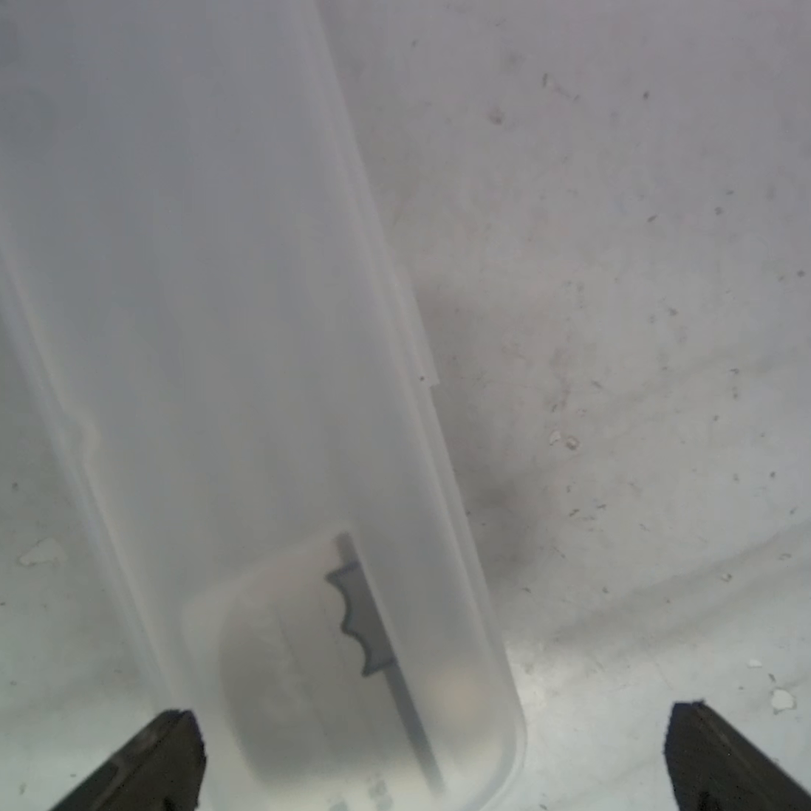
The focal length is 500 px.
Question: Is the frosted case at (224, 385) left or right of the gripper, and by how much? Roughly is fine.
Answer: 4 cm to the left

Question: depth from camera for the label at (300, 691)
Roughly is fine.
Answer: 12 cm

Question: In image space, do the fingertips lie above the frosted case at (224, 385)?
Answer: no

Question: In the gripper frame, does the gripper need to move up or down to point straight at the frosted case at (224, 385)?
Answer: up

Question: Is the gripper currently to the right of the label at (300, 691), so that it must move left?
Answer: yes

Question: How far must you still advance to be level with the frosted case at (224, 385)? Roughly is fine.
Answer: 4 cm

